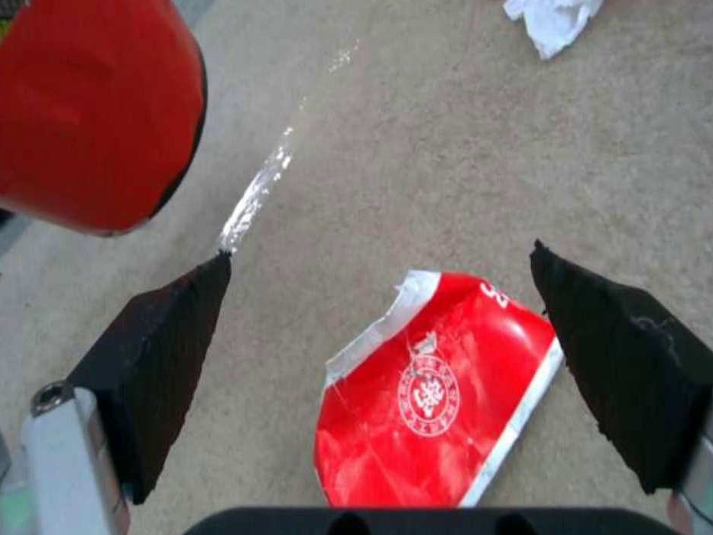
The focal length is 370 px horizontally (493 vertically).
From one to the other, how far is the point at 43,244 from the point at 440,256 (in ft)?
2.21

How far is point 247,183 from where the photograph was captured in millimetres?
458

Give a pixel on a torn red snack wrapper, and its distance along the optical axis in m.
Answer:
(436,391), 0.224 m

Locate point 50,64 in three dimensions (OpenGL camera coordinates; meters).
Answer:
(-0.182, 0.090, -0.217)

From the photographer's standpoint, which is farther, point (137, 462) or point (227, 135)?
point (227, 135)

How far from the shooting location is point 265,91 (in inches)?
21.91

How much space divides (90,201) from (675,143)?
0.43 meters

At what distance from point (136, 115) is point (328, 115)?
23.5 centimetres

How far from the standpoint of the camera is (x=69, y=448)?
0.06 m

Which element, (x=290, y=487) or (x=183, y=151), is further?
(x=183, y=151)

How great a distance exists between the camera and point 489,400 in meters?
0.22

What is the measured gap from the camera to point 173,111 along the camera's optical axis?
0.29 meters

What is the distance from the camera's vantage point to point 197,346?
0.10 m

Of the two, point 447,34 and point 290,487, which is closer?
point 290,487

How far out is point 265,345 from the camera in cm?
32.6

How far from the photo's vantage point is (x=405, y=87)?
16.63 inches

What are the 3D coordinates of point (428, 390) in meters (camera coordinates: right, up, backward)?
(0.044, -0.056, -0.226)

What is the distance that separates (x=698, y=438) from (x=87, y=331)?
541 millimetres
